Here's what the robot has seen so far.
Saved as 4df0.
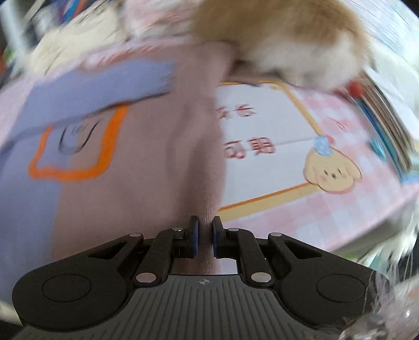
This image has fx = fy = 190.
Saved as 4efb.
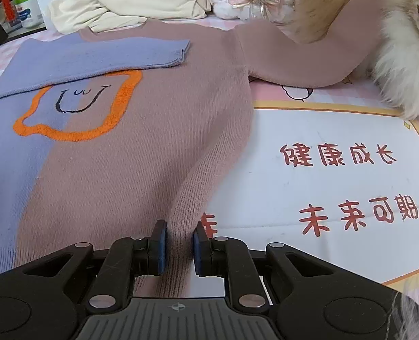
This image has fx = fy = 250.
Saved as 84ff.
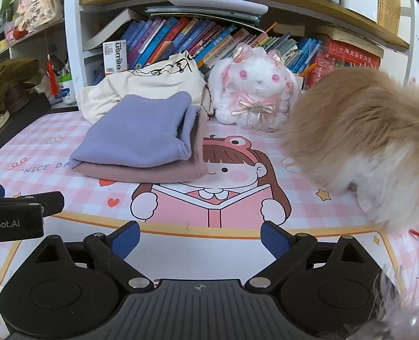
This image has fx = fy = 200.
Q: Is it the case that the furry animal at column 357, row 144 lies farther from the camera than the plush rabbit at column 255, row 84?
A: no
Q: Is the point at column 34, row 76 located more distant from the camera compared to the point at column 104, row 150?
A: yes
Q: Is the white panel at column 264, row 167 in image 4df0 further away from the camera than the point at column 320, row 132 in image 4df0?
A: no
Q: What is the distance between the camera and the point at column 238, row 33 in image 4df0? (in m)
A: 0.258
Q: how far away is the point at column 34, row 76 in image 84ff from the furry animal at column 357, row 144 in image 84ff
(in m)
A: 0.903
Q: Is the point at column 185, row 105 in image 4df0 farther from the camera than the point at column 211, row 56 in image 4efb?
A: no
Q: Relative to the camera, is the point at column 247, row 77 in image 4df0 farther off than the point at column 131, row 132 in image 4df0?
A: yes
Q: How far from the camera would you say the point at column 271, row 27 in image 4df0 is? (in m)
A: 0.209
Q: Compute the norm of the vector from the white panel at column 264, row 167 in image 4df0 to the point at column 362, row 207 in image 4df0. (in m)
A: 0.146
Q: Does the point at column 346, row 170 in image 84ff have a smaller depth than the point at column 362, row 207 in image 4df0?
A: no
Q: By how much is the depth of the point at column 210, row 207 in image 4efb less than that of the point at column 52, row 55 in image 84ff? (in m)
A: 0.342
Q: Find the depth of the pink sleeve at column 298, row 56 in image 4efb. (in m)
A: 0.309
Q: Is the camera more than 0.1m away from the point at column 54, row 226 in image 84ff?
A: yes
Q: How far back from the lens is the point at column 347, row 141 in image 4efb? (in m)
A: 0.232
